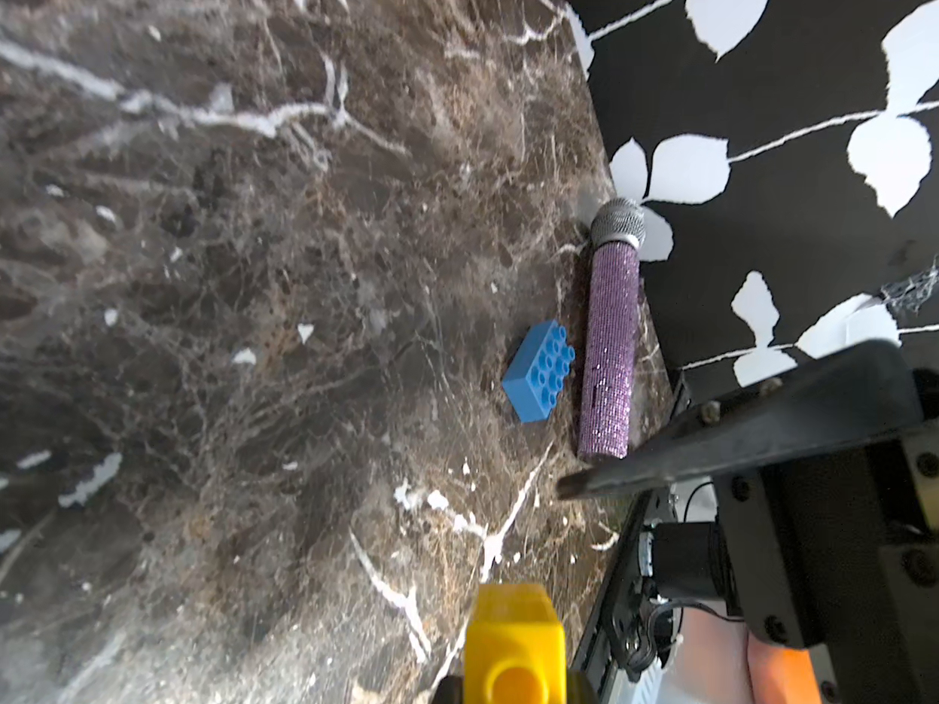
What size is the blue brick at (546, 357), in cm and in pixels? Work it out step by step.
Physical size ~ 6.6 cm
Edges: (517, 413), (562, 327)
Apparent size = sqrt((562 - 517)**2 + (413 - 327)**2) = 97 px
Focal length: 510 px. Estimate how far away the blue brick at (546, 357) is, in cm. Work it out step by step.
Distance = focal length * physical size / apparent size = 510 * 6.6 / 97 = 34.7 cm
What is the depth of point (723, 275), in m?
0.626
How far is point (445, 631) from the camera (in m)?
0.247
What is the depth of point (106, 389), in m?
0.145
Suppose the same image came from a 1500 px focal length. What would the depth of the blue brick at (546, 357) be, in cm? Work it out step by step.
Distance = focal length * physical size / apparent size = 1500 * 6.6 / 97 = 102.1 cm
